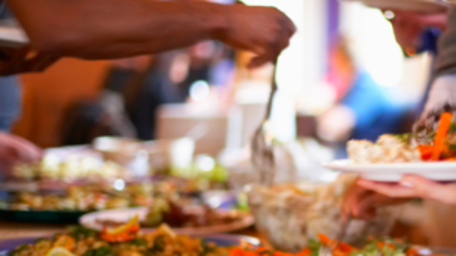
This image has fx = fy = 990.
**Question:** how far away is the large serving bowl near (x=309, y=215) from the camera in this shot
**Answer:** 1.51m

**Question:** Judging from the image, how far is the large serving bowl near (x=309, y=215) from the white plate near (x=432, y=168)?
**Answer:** 0.39m

